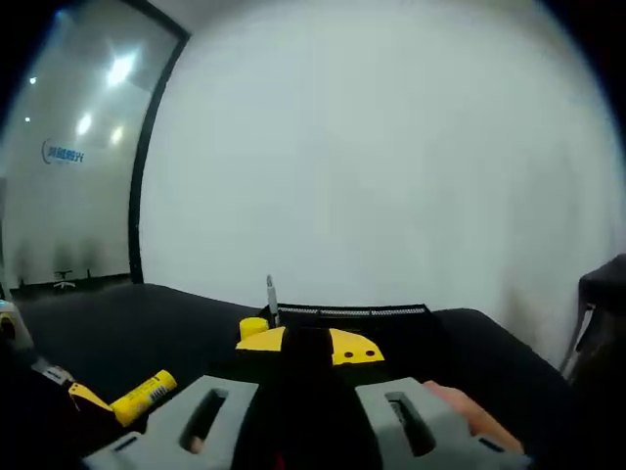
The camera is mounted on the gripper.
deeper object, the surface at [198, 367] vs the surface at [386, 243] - The surface at [386, 243]
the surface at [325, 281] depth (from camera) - 49.6 cm
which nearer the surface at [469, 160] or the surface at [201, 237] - The surface at [469, 160]
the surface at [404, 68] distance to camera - 42.7 cm
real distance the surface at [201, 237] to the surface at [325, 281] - 40.6 cm
